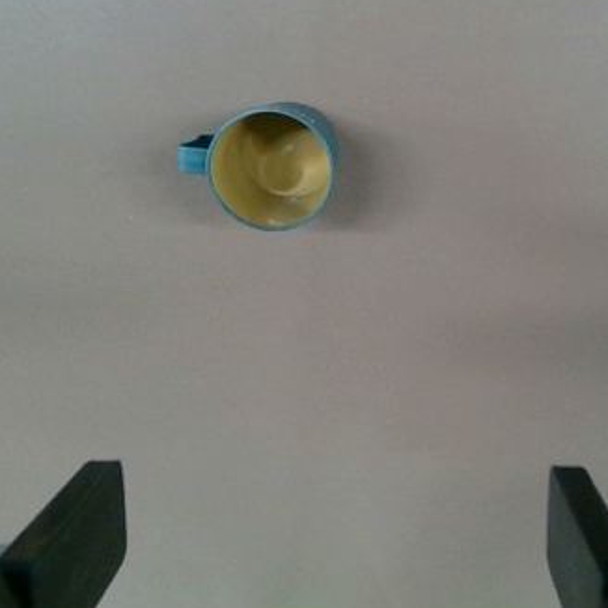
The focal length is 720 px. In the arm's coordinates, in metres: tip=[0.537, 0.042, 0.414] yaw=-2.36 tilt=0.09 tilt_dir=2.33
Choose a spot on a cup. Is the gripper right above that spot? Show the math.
Cup: pixel (273, 168)
Spot straight below the gripper: (372, 187)
Offset right in the image ≈ -0.077 m
Offset up in the image ≈ 0.016 m
Image right, in the arm's axes = (cos(yaw), sin(yaw)) = (cos(-2.36), sin(-2.36)) = (-0.710, -0.704)
Image up, in the arm's axes = (-sin(yaw), cos(yaw)) = (0.704, -0.710)
Move = offset right * image right + offset up * image up = -0.077 * (-0.710, -0.704) + 0.016 * (0.704, -0.710) = (0.066, 0.043) m
Target = tip + move = (0.537, 0.042) + (0.066, 0.043) = (0.603, 0.085) m
Length of the move = sqrt(0.066^2 + 0.043^2) = 0.079 m
Lined up (within 0.02 m)? 0.079 >= 0.02, so no
